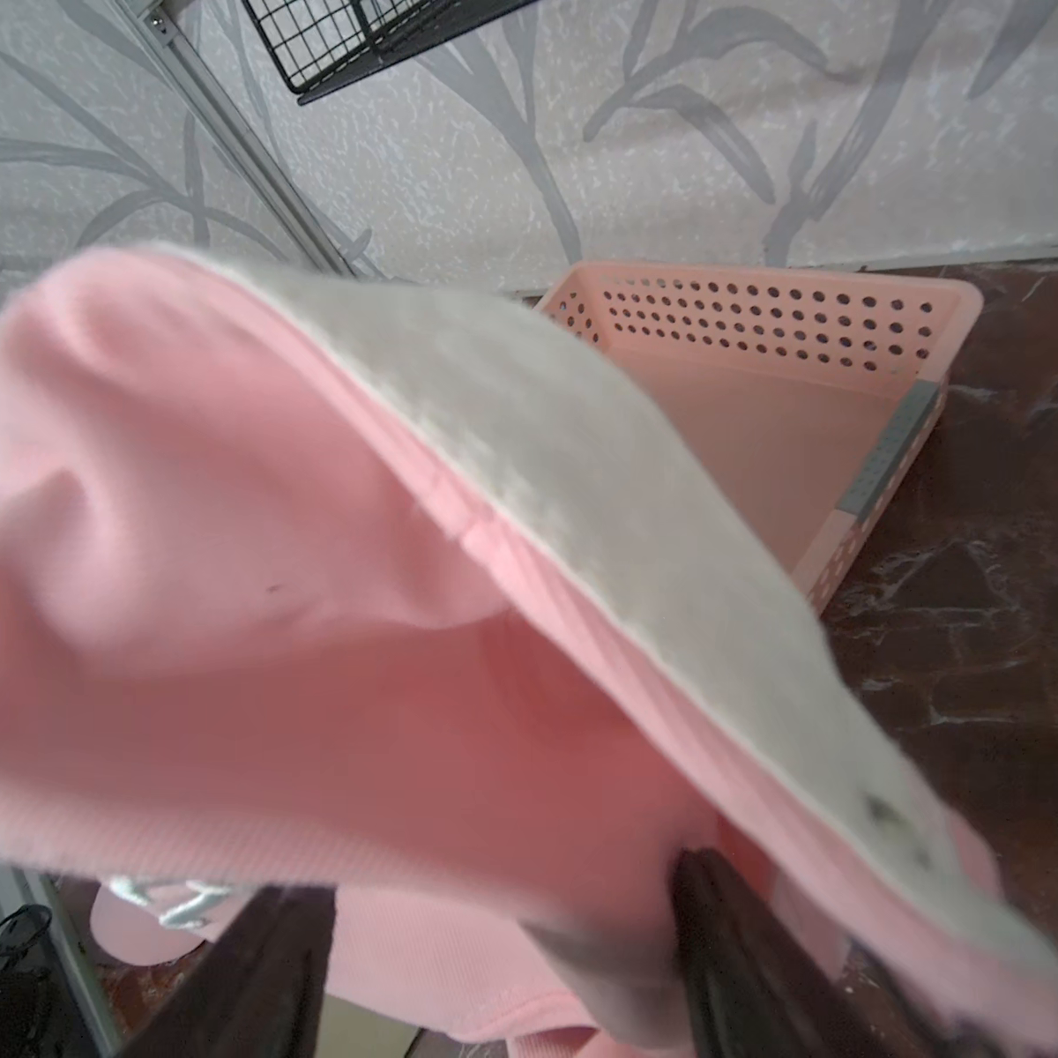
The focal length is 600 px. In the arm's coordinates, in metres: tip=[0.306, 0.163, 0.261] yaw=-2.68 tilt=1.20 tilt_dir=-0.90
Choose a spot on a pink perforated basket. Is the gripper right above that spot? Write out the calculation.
Pink perforated basket: pixel (791, 365)
Spot straight below the gripper: (502, 872)
Error right in the picture ≈ 0.108 m
Error up in the picture ≈ 0.337 m
Picture right, in the arm's axes = (cos(yaw), sin(yaw)) = (cos(-2.68), sin(-2.68)) = (-0.895, -0.445)
Picture up, in the arm's axes = (-sin(yaw), cos(yaw)) = (0.445, -0.895)
Move = error right * picture right + error up * picture up = 0.108 * (-0.895, -0.445) + 0.337 * (0.445, -0.895) = (0.053, -0.350) m
Goal = tip + move = (0.306, 0.163) + (0.053, -0.350) = (0.359, -0.187) m
Length of the move = sqrt(0.053^2 + (-0.350)^2) = 0.354 m
Lined up (within 0.02 m)? 0.354 >= 0.02, so no
